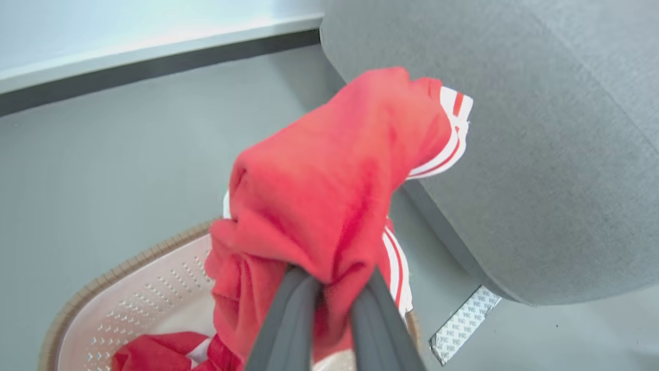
Question: How much more distant than the basket at (126, 305) is the spot at pixel (541, 209)? Measure in centimetres.
Answer: 4.7 centimetres farther.

Question: Which is closer: the spot at pixel (129, 351), the spot at pixel (393, 140)?
Answer: The closer one is the spot at pixel (393, 140).

Question: How far back from the lens is the spot at pixel (230, 127)? Measure in centimetres.
Answer: It's 51.3 centimetres away.

